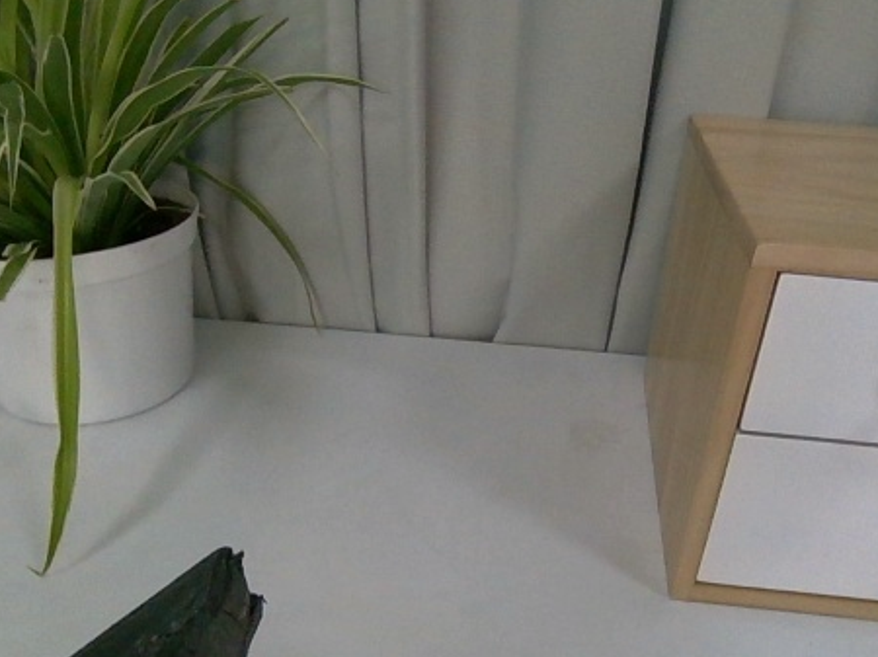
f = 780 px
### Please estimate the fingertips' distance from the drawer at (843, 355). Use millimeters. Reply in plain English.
The drawer at (843, 355) lies roughly 285 millimeters from the fingertips.

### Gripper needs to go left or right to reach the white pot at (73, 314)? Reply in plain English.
To line up with the white pot at (73, 314), the gripper must shift left.

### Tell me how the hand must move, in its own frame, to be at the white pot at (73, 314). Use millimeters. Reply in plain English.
The hand-frame displacement from the fingertips to the white pot at (73, 314) is 230 millimeters left, 83 millimeters down and 306 millimeters forward.

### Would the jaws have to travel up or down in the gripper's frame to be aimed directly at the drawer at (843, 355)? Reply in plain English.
To aim directly at the drawer at (843, 355), the end effector must shift, in its own frame, down.

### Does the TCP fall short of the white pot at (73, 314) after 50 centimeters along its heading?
no

